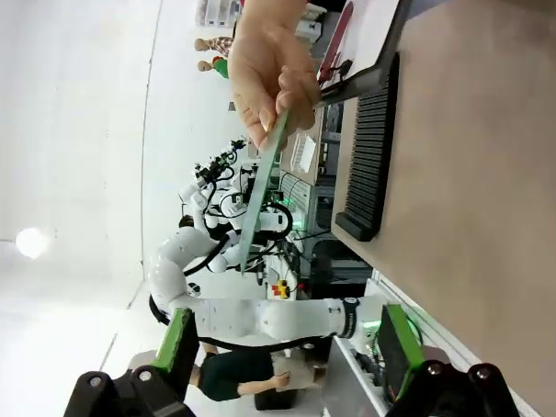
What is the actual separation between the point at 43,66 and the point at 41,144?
1.234 m

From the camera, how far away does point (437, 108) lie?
0.548 metres

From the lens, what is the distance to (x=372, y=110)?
2.552ft

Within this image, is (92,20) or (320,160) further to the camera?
(92,20)

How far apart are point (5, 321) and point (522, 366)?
5071mm

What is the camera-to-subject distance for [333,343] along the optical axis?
1211mm

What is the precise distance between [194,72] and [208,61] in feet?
0.861

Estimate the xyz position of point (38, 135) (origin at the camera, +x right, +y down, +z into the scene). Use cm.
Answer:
(-368.0, -115.5, 405.8)

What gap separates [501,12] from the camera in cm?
35.8

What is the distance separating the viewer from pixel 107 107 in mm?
4316

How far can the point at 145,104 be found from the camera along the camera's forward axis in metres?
4.455

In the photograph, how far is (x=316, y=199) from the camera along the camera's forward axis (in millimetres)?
2035

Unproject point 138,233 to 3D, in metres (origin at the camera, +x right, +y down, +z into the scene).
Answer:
(-2.204, 0.388, 4.894)

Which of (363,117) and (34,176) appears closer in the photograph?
(363,117)

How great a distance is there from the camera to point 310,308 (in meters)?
0.906

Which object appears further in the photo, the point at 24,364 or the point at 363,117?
the point at 24,364

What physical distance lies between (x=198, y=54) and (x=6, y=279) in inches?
188.14
